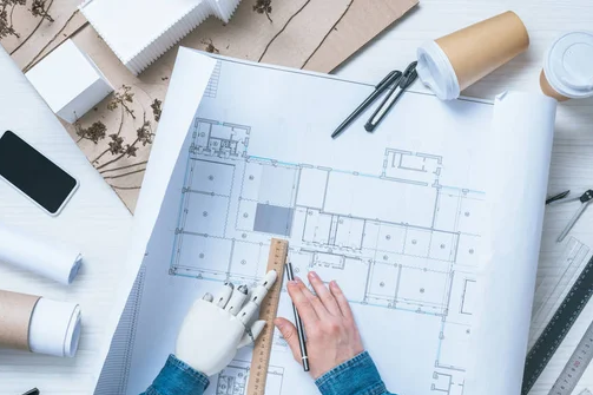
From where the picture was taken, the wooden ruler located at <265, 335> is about 1.311 metres away.
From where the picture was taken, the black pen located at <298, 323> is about 1.310 metres away.
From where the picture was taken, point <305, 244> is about 1.323 metres away.
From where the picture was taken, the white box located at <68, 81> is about 1.284 metres away.
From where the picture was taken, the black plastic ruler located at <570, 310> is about 1.362 metres away.
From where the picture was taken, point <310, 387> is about 1.314 metres away.
